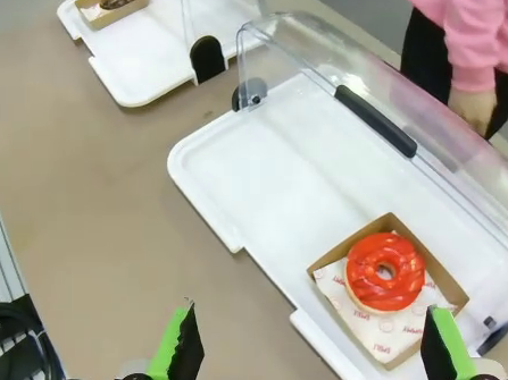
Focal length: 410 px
Q1. Suppose two grippers wait at opposite side edges of the image. Which one, right or left, has the longer reach to the red donut at 389,251?
[A] left
[B] right
A1. A

Q2. Suppose the image is mirrored across its horizontal midline. Is the cardboard box at 99,18 then right or left of centre?
[A] right
[B] left
A2. B

